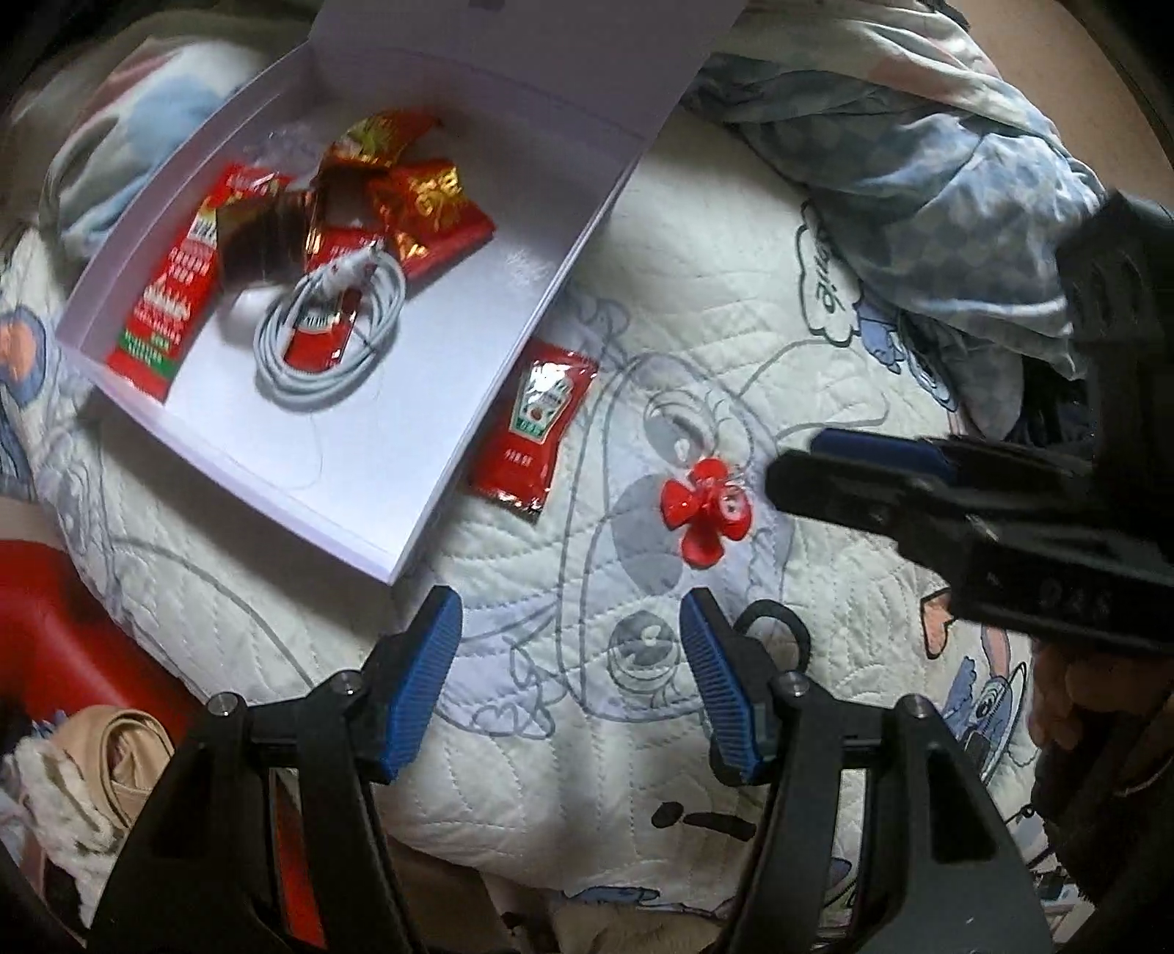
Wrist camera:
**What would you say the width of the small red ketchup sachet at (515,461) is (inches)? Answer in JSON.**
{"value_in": 1.2}

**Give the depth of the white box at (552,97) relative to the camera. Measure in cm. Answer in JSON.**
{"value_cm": 15.6}

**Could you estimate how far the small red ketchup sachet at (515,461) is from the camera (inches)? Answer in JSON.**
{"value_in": 7.8}

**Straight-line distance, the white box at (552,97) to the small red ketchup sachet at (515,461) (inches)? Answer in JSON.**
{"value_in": 7.1}

